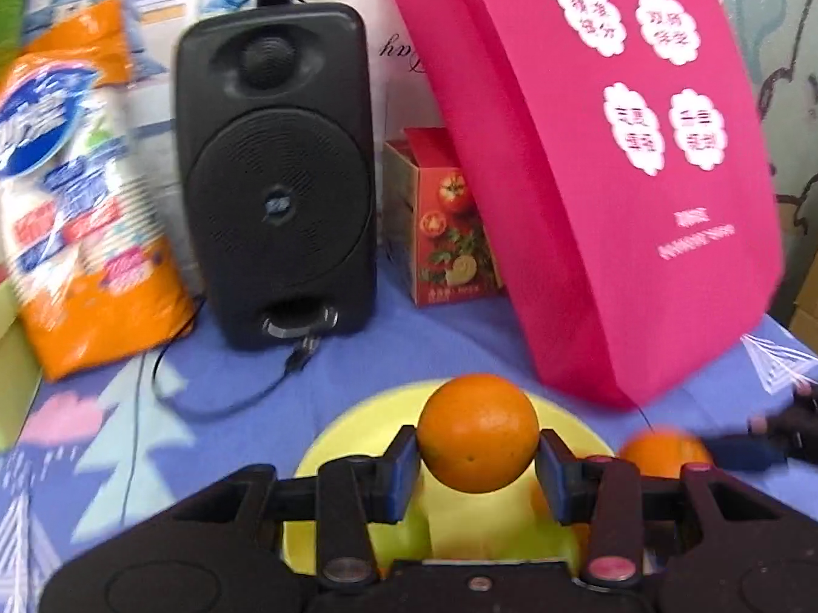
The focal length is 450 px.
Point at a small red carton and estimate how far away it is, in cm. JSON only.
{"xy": [449, 226], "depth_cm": 32.7}
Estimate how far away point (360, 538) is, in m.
0.068
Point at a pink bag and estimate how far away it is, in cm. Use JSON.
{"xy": [613, 159], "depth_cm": 27.1}
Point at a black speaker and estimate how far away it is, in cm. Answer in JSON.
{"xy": [276, 177], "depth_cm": 24.1}
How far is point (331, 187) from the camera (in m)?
0.260
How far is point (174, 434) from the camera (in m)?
0.232
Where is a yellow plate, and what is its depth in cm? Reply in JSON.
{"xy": [340, 444], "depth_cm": 23.6}
